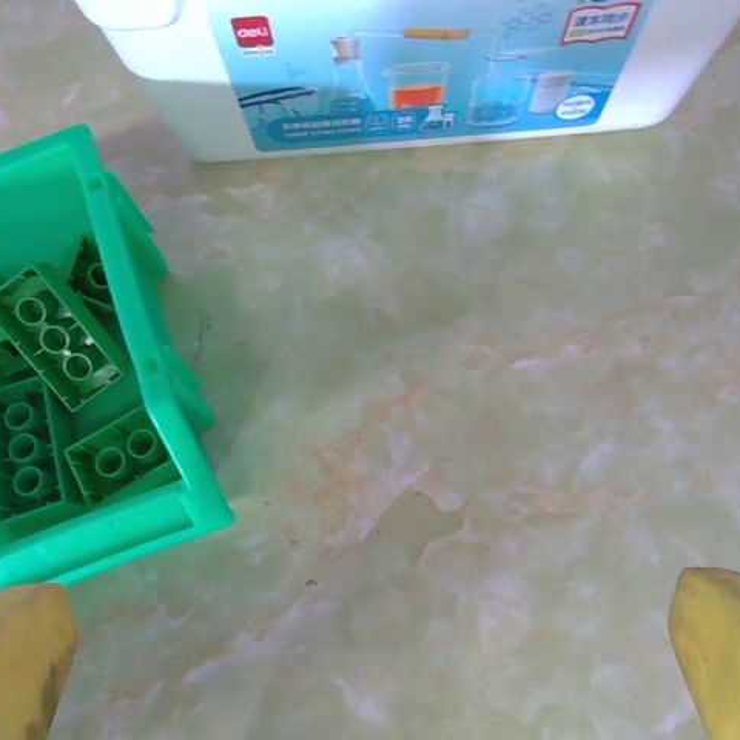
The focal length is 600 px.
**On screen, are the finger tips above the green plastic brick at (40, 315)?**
No

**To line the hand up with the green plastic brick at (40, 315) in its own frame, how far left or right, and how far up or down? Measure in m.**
Left 0.153 m, then down 0.022 m

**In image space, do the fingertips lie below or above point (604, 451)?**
Below

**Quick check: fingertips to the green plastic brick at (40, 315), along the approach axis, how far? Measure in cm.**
19.9 cm

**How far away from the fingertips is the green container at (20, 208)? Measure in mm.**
265 mm

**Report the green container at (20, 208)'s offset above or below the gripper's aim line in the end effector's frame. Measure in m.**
Up 0.025 m

